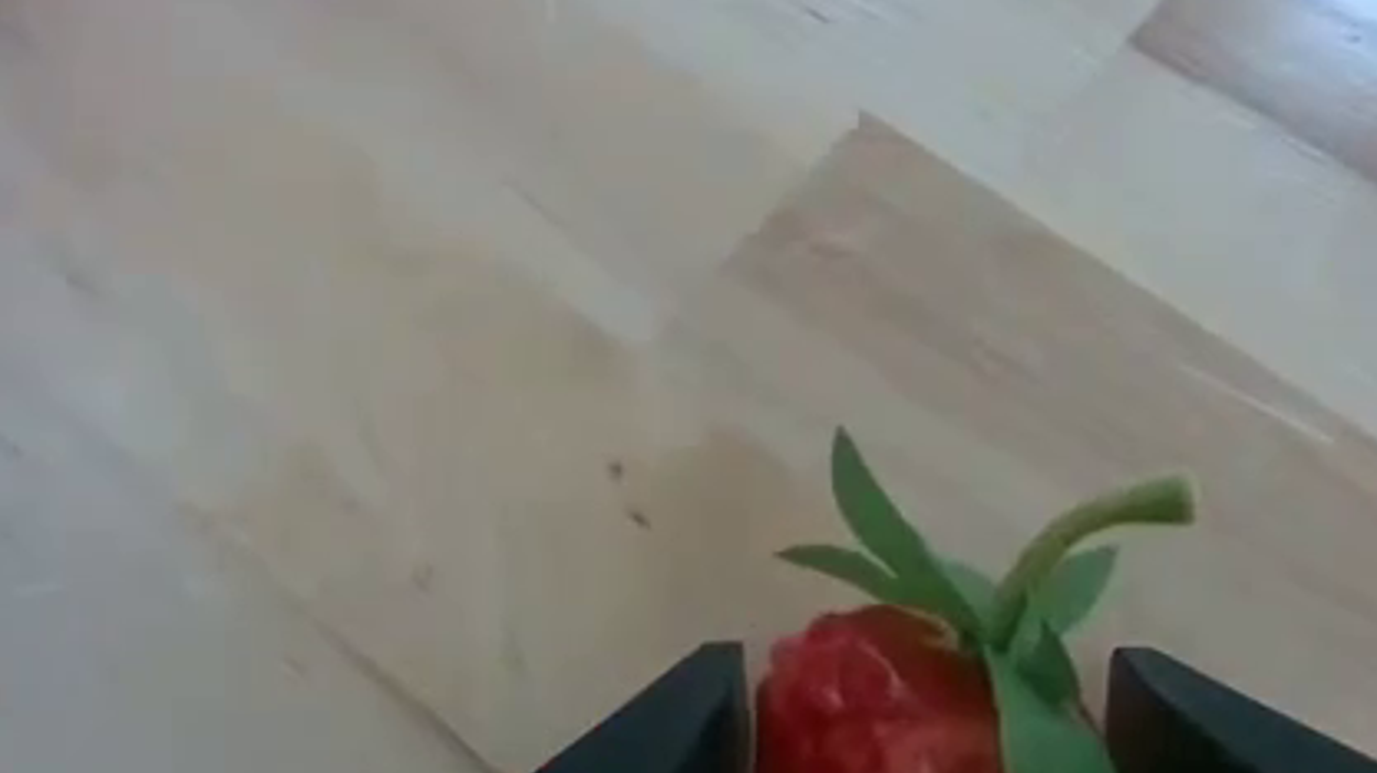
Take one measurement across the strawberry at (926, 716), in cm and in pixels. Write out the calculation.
True size ≈ 3.3 cm
Edge pixels: (761, 688), (1100, 746)
Apparent size = √((1100 − 761)² + (746 − 688)²) = 344 px
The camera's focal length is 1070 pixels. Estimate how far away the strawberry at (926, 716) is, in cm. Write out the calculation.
Distance = focal length × true size ÷ apparent size = 1070 × 3.3 ÷ 344 = 10.3 cm
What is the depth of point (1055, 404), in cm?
12.5
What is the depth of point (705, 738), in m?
0.08
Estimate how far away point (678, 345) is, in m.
0.13
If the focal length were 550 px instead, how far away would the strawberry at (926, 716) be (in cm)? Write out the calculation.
Distance = focal length × true size ÷ apparent size = 550 × 3.3 ÷ 344 = 5.3 cm
